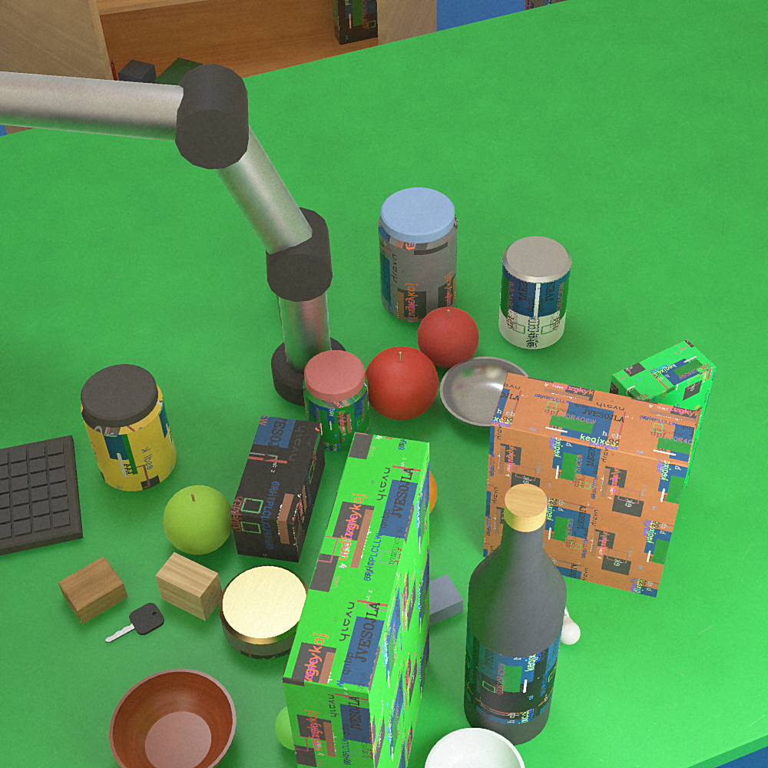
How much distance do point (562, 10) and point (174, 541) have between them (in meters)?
1.092

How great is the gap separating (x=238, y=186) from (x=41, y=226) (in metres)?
0.520

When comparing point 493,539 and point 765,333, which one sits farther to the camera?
point 765,333

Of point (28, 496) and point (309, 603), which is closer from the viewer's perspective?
point (309, 603)

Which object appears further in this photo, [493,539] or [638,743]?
[493,539]

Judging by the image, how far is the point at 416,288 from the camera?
4.513 ft

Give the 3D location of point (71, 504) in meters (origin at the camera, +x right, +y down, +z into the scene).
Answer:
(-0.313, 0.121, 1.242)

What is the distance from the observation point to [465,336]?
133.3 cm

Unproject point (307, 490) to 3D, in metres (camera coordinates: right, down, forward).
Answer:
(-0.075, 0.104, 1.207)

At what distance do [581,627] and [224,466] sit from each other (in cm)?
40.1

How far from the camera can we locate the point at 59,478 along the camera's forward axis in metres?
1.261

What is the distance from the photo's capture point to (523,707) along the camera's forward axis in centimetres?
102.1

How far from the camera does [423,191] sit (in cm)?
136.9

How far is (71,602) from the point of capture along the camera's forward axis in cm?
115.2

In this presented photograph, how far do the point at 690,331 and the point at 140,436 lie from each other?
62.6 centimetres

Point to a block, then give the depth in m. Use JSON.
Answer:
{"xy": [93, 590], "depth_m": 1.159}

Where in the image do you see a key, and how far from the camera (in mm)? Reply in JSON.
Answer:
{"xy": [141, 621], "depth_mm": 1160}

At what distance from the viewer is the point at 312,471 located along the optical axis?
121.9 cm

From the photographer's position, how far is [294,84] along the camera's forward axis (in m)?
1.751
